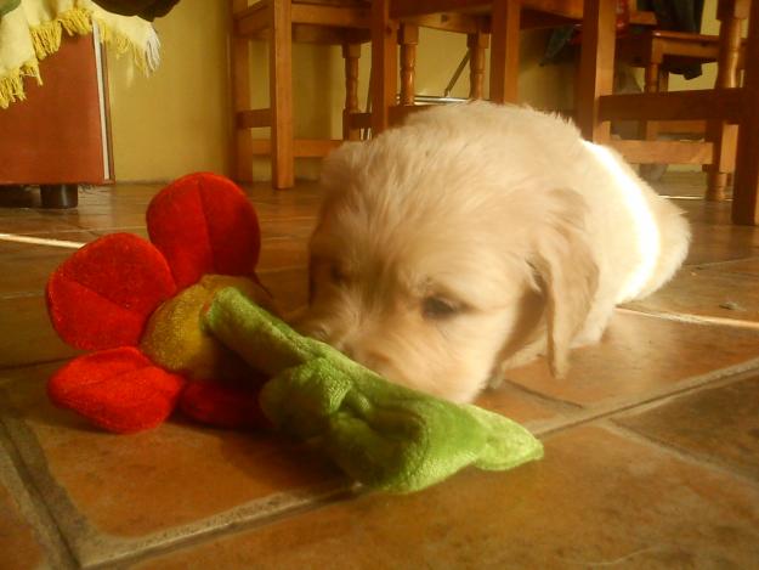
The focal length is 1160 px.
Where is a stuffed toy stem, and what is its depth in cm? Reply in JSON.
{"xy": [362, 407], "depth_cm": 54.4}
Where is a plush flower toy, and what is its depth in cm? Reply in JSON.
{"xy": [244, 353], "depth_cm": 60.8}
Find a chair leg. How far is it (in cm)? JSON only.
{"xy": [721, 128], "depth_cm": 192.8}
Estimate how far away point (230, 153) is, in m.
2.290
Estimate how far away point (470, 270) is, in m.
0.636
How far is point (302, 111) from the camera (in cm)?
236.8
